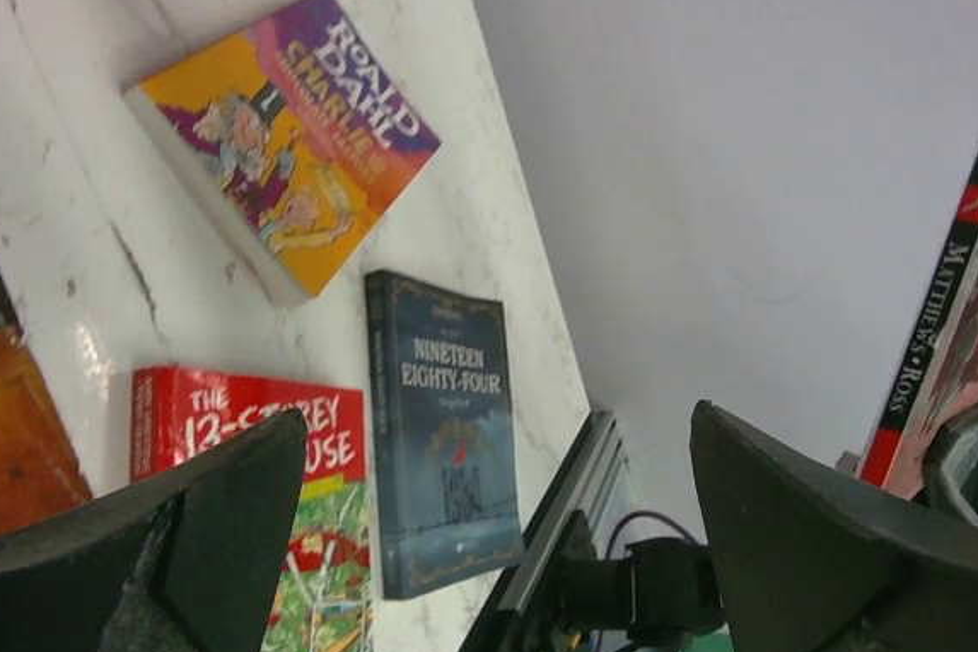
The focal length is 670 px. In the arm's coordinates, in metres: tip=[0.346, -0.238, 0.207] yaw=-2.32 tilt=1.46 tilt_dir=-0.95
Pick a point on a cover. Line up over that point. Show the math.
Cover: at (442, 398)
Where the gripper would land: (17, 511)
Error right in the picture ≈ 0.244 m
Error up in the picture ≈ 0.122 m
Picture right, in the arm's axes = (cos(yaw), sin(yaw)) = (cos(-2.32), sin(-2.32)) = (-0.681, -0.732)
Picture up, in the arm's axes = (-sin(yaw), cos(yaw)) = (0.732, -0.681)
Move = error right * picture right + error up * picture up = 0.244 * (-0.681, -0.732) + 0.122 * (0.732, -0.681) = (-0.077, -0.262) m
Goal = tip + move = (0.346, -0.238) + (-0.077, -0.262) = (0.269, -0.500) m
Distance to move = sqrt((-0.077)^2 + (-0.262)^2) = 0.273 m
Lined up before moving (within 0.02 m)? 0.273 >= 0.02, so no
